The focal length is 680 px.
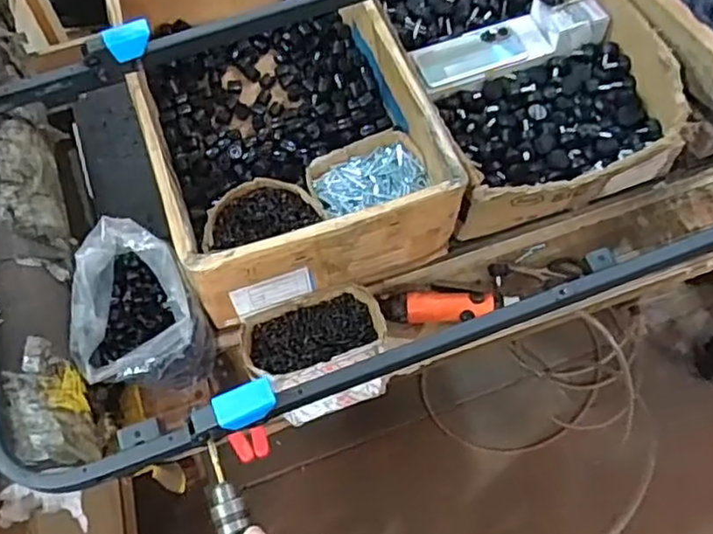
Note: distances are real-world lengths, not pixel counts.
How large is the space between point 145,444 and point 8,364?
0.18m

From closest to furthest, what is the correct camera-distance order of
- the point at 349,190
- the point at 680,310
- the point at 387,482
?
the point at 349,190, the point at 387,482, the point at 680,310

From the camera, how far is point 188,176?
3.140 feet

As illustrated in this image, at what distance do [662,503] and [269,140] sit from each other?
3.841 ft

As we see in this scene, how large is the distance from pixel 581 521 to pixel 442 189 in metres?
0.83

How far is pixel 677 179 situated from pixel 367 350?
0.56 m

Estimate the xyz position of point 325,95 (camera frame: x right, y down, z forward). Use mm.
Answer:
(-48, -261, 1022)

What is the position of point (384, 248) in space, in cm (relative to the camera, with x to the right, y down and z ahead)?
(3.4, -2.4, 85.5)

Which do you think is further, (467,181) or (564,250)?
(564,250)

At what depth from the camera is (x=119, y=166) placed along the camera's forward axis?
1.06 metres

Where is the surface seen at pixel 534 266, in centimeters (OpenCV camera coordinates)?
(25.7, -0.2, 99.7)

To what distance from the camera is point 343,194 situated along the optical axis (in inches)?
36.03

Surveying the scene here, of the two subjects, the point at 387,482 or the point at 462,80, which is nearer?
the point at 462,80

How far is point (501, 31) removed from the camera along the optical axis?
103.2cm

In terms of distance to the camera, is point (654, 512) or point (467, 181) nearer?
point (467, 181)

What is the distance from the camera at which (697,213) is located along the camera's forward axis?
3.456 feet

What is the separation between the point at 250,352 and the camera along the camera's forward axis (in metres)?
0.86

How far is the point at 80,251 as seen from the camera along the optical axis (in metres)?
0.77

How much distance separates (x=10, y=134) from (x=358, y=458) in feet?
3.25

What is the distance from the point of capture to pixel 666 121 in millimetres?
935

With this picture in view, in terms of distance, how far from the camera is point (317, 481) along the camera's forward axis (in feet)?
4.84

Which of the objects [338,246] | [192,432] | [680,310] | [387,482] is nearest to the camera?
[192,432]

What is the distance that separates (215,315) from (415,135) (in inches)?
13.91
